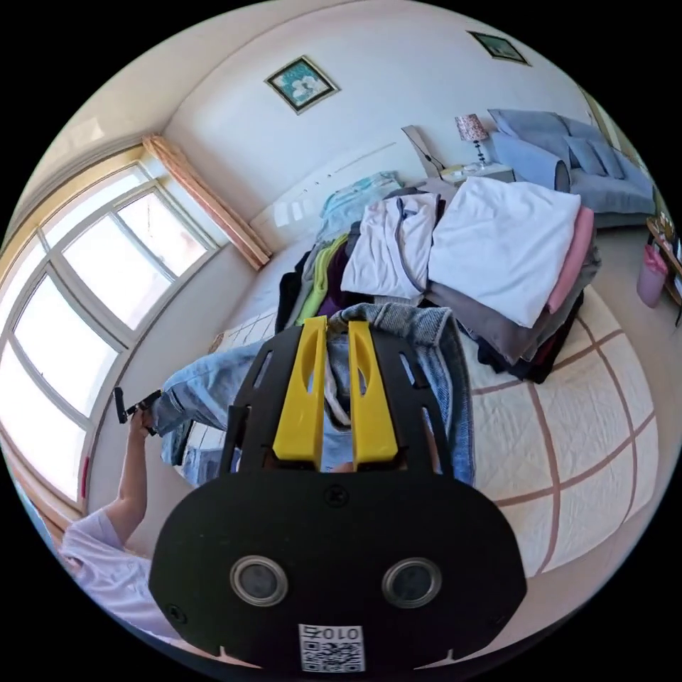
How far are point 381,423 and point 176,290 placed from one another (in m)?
1.768

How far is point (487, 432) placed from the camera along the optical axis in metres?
0.263

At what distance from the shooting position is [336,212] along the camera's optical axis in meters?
1.242

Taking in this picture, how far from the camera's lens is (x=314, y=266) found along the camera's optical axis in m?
0.583

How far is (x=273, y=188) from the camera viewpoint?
1.461 m

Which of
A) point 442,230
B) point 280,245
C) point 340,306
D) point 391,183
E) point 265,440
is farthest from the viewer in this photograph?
point 280,245

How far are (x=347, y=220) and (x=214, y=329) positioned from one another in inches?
49.47

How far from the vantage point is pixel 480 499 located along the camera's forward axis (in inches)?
1.60

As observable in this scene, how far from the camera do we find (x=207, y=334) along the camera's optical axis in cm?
131.2

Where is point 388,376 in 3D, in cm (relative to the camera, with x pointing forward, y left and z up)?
(8.5, -2.1, -1.2)

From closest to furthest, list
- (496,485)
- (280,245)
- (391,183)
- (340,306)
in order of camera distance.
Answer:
(496,485) → (340,306) → (391,183) → (280,245)

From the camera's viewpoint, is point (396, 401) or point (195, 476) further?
point (195, 476)

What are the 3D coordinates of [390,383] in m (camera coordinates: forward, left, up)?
(0.082, -0.021, -0.015)

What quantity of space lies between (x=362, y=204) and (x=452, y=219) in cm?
111.3

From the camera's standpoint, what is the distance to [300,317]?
612mm

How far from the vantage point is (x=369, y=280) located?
0.453m

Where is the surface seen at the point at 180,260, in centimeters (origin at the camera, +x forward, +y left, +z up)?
(135.5, 145.1, 79.6)

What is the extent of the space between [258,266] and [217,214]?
0.650 metres

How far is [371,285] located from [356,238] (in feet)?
0.635

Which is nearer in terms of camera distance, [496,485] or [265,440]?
[265,440]

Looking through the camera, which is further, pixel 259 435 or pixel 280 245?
pixel 280 245

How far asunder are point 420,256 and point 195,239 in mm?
2108

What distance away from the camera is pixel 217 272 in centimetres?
147.5
